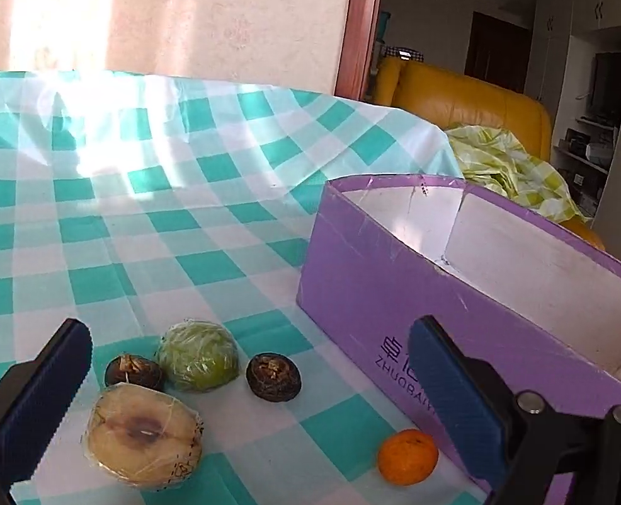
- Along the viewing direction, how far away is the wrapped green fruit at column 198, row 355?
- 23.8 cm
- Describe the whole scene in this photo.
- A surface covered with a green and white checkered cloth holds a few pieces of fruit, including two dark wrinkled ones, a wrapped green one, a wrapped half fruit and a small orange one. An open purple box with a white inside sits on the right. Behind it are a yellow leather-look chair and some shelves.
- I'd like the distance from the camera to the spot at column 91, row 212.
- 42.5 cm
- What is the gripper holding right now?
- Nothing; its jaws are open.
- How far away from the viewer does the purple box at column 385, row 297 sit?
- 25.9 cm
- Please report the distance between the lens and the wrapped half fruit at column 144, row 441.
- 17.0 cm
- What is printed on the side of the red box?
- The box is purple, not red, and it has Chinese characters with the letters "ZHUO" and more partly hidden lettering on it.
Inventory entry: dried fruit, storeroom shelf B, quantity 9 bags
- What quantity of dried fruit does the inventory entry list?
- The entry lists 9 bags of dried fruit.
